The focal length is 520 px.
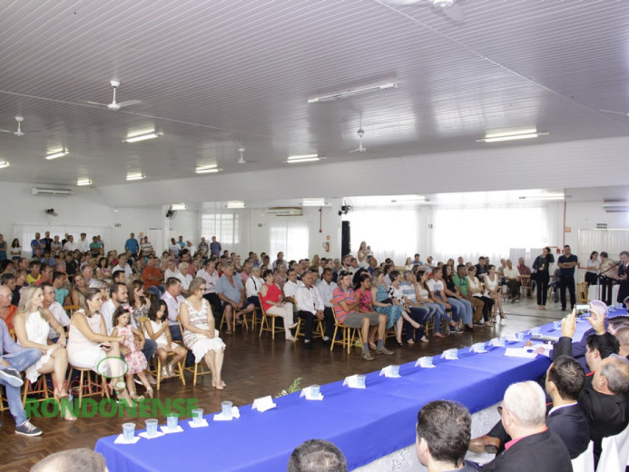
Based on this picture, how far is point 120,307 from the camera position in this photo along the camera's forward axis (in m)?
5.09

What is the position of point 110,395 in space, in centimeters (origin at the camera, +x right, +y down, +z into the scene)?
(-201, 157, 514)

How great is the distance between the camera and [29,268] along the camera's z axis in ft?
28.2

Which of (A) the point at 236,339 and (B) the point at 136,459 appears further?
(A) the point at 236,339

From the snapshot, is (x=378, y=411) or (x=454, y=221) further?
(x=454, y=221)

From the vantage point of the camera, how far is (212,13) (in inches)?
170

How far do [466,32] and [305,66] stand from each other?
1.78m

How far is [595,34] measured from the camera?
4591 millimetres

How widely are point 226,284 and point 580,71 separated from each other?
6.20 metres

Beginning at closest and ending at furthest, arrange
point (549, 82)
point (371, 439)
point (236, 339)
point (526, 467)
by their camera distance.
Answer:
point (526, 467), point (371, 439), point (549, 82), point (236, 339)

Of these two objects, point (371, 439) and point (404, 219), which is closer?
point (371, 439)

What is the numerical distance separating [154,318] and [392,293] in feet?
12.6

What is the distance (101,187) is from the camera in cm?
1932

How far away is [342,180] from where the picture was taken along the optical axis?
42.1 feet

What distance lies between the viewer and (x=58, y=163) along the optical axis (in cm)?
1330

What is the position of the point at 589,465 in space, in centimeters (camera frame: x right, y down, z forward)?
(147, 123, 274)

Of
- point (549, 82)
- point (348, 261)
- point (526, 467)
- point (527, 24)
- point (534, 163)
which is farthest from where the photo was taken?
point (348, 261)

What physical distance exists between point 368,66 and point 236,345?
442 cm

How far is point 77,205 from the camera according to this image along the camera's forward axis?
63.0ft

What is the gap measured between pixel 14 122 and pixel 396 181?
7.66m

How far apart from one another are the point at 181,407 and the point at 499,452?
2.96m

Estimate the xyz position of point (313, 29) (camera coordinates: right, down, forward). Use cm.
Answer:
(-1, -186, 465)

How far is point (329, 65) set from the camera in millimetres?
5596
